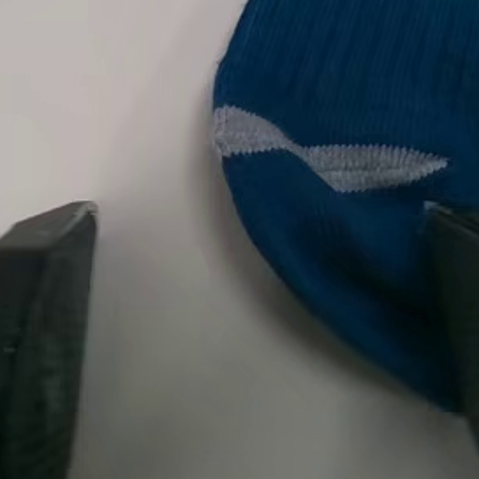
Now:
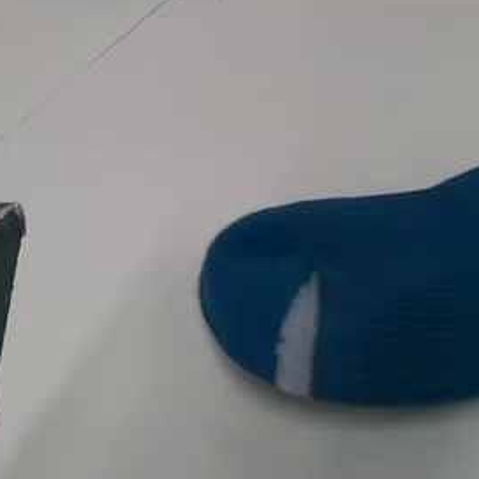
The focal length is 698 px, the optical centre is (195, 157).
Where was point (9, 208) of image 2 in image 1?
on the gripper
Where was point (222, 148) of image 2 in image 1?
out of view
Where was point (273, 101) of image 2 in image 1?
out of view
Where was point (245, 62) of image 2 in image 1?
out of view
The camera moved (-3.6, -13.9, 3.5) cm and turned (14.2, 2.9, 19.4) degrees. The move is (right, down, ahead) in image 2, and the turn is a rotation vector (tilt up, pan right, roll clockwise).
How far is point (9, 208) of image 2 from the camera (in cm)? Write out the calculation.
In image 1: it moves with the camera, so can't triangulate
Depth by eye ≈ 9.5 cm
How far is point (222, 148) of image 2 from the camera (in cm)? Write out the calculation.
In image 1: out of view, so can't triangulate
Depth by eye ≈ 25.9 cm
